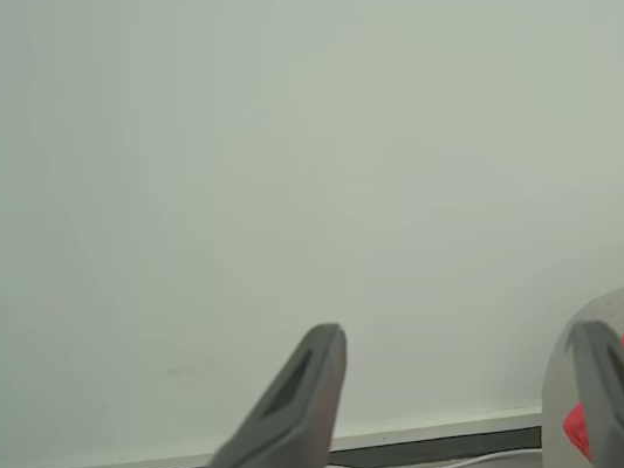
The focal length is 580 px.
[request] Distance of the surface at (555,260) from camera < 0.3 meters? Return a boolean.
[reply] False
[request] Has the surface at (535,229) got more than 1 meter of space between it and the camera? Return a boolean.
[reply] False
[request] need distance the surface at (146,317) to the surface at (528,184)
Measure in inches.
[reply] 18.0 inches.
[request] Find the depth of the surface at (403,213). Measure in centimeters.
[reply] 61.4 centimeters.
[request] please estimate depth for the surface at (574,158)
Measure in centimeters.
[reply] 55.8 centimeters.
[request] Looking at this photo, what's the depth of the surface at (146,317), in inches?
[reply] 28.1 inches.
